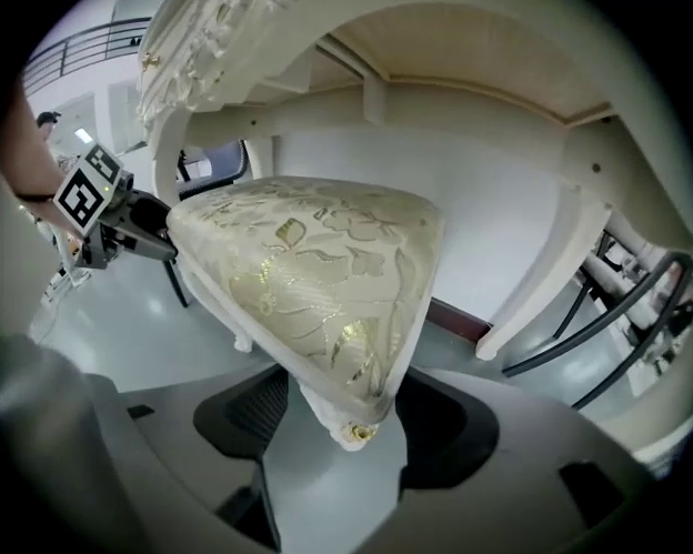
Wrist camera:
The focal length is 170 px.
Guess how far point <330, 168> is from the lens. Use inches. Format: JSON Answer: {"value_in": 19.8}
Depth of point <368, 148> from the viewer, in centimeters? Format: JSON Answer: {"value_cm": 40.6}
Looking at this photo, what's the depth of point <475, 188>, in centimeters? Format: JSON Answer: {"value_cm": 32.9}
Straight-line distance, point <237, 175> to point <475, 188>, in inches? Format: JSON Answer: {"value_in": 31.2}
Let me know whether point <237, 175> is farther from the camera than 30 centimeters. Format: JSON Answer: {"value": true}
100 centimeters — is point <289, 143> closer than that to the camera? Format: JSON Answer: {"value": true}
